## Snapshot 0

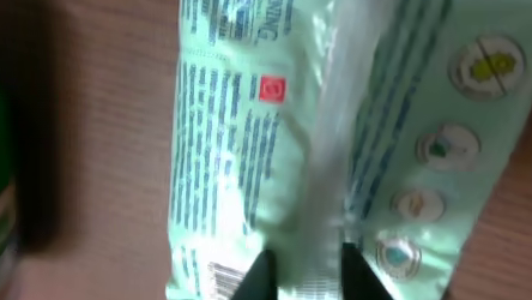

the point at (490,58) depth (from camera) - 6.8 cm
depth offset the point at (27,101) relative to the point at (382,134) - 5.4 cm
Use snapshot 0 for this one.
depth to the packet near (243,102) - 8.2 cm
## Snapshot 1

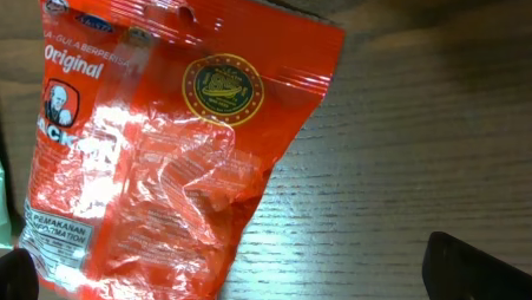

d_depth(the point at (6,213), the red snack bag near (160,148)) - 5.5 cm
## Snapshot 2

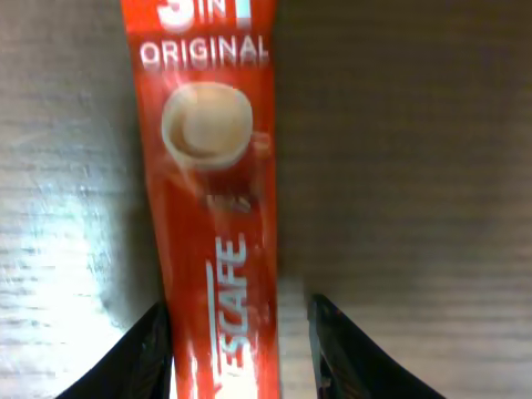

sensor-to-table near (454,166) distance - 9.7 cm
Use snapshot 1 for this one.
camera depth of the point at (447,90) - 14.7 cm
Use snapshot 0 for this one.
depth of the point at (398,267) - 10.3 cm
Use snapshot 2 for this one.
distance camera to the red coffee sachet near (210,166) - 7.2 cm
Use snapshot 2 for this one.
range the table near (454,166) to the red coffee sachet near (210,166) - 6.5 cm
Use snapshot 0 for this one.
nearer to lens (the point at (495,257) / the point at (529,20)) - the point at (529,20)
